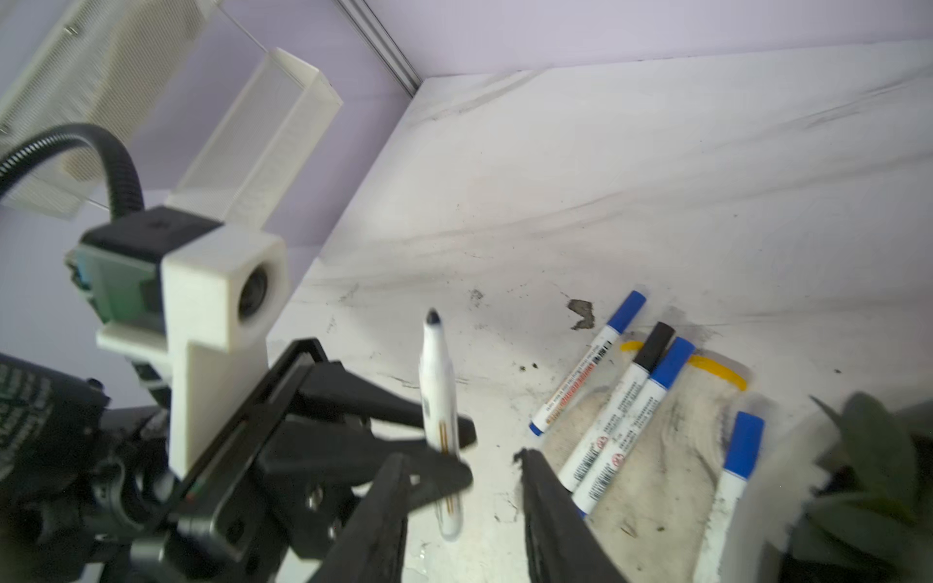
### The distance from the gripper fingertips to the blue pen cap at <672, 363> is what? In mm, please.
198

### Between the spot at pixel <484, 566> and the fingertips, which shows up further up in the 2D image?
the fingertips

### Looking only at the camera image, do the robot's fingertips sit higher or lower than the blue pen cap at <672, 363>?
lower

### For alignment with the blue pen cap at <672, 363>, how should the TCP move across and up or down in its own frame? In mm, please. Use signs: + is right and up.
[149, -61]

